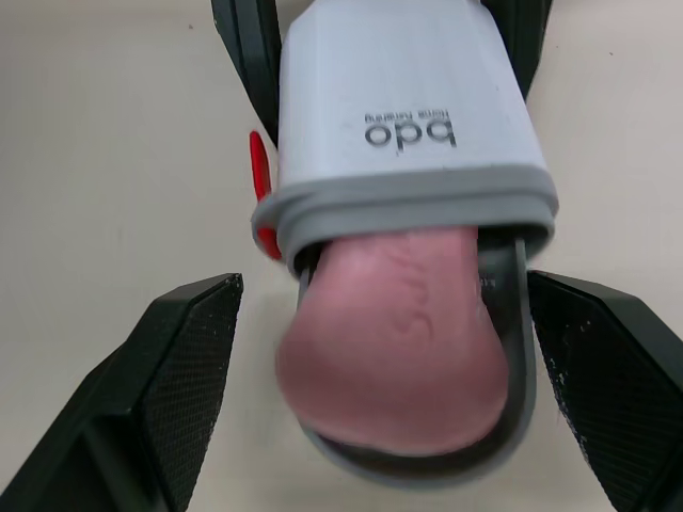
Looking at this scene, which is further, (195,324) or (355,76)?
(355,76)

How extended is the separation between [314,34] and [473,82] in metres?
0.042

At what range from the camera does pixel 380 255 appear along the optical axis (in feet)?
0.274

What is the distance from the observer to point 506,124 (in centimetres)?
9.0

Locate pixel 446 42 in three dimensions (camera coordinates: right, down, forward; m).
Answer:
(0.025, -0.053, 0.103)

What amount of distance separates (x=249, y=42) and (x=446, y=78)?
5.4cm

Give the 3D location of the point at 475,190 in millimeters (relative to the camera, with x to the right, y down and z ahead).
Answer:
(26, -13, 84)

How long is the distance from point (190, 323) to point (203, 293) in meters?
0.011

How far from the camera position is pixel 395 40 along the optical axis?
10.4cm

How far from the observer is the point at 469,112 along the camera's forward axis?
0.305ft

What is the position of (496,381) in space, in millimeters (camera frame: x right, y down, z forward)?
(26, 21, 71)

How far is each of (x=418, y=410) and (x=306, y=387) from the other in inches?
0.77

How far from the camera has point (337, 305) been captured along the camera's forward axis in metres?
0.079

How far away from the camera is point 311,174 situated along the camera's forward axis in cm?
8.7

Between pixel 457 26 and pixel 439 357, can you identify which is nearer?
pixel 439 357

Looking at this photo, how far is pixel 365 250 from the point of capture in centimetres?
8.4

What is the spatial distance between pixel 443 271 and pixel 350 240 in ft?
0.064

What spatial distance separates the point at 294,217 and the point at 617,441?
7.0cm

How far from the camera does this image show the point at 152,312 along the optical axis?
0.070 m

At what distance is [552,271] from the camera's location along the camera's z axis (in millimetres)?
112
